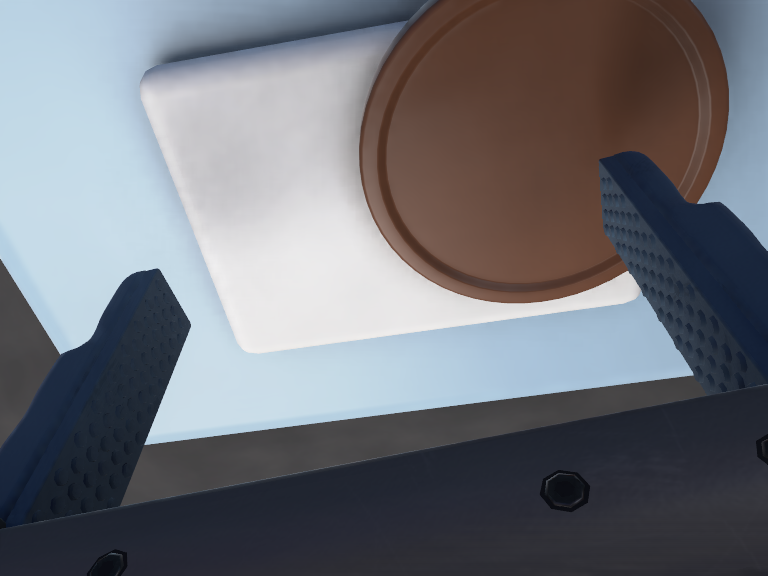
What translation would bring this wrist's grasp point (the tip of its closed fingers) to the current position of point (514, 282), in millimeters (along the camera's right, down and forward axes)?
(41, 8, 31)

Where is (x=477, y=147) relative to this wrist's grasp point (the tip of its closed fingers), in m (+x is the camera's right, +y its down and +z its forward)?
(0.026, -0.027, 0.006)

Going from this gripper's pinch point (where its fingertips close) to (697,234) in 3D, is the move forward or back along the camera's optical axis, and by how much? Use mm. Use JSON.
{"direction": "back", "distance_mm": 47}

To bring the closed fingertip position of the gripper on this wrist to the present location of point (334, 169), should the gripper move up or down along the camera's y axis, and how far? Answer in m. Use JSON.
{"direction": "up", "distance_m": 0.023}

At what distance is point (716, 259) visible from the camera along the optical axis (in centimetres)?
10.1

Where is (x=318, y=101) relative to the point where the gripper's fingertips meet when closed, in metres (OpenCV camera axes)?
(-0.016, -0.039, 0.006)

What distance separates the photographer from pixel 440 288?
7.68 inches

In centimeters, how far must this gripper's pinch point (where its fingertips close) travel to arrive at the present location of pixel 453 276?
3.6

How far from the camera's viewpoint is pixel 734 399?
0.064 m

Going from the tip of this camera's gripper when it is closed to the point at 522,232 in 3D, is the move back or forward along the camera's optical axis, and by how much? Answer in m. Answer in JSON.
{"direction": "forward", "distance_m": 0.021}

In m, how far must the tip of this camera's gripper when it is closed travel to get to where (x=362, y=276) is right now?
0.039

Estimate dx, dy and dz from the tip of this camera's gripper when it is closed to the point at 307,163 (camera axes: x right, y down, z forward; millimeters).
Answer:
(-20, -25, 16)

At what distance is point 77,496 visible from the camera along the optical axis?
0.354 feet

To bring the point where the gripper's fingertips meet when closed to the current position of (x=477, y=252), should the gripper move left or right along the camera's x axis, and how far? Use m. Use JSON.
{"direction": "right", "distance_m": 0.029}

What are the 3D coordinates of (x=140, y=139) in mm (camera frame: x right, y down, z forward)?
(-72, -44, 180)

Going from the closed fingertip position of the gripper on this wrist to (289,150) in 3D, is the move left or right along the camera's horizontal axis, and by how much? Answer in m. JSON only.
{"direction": "left", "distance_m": 0.024}

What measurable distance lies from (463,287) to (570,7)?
80 mm

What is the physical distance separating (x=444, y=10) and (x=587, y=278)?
8.9cm

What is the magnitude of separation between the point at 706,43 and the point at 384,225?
0.091 meters

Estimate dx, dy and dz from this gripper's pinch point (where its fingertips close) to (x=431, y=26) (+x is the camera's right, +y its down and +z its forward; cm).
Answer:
(1.3, -5.1, -1.3)
